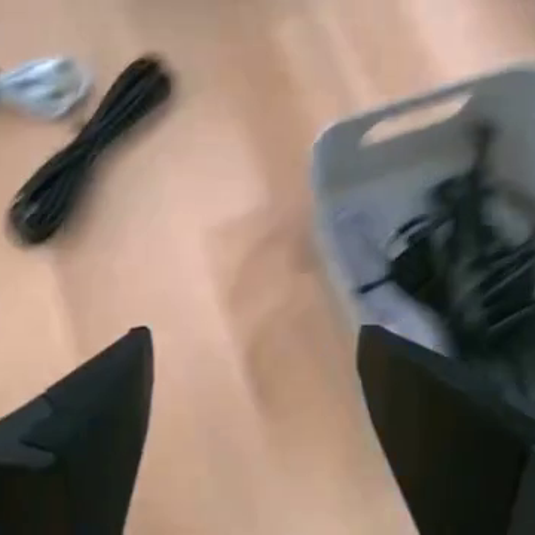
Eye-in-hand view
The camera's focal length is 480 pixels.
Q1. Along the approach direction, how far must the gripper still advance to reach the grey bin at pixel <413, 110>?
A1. The grey bin at pixel <413, 110>: 15.2 centimeters.

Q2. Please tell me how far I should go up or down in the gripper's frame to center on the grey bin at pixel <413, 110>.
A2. You'd move 4.5 centimeters up.

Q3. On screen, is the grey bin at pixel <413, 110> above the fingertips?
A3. Yes.

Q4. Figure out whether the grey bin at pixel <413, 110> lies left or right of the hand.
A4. Looks like right.

